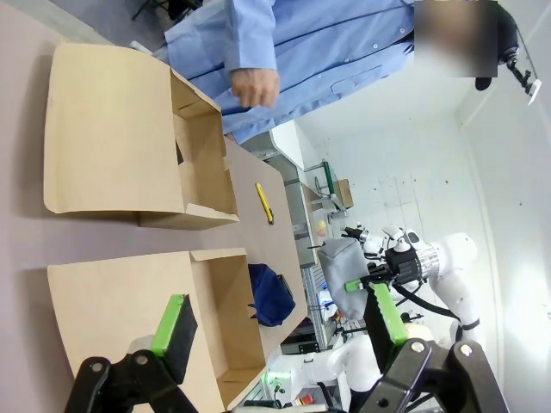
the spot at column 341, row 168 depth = 389 centimetres
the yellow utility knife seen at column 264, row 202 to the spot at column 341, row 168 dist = 308 centimetres
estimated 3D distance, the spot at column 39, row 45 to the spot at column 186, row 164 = 36 centimetres
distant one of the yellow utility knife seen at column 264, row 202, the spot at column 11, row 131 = the yellow utility knife seen at column 264, row 202
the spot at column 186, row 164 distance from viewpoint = 59 centimetres
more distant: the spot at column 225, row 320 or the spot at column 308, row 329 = the spot at column 308, row 329
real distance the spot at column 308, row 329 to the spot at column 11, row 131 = 247 centimetres
